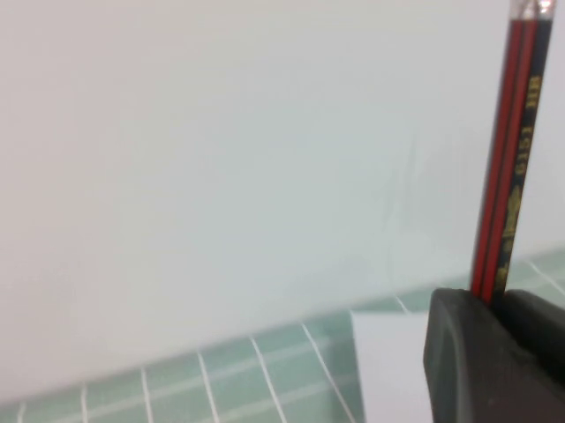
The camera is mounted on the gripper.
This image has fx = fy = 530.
deeper object, pixel x=194, y=80 vs pixel x=215, y=251 = pixel x=215, y=251
farther of pixel x=466, y=374 and pixel x=439, y=325 = pixel x=439, y=325
pixel x=74, y=220 depth from viewpoint (cm) = 39.1
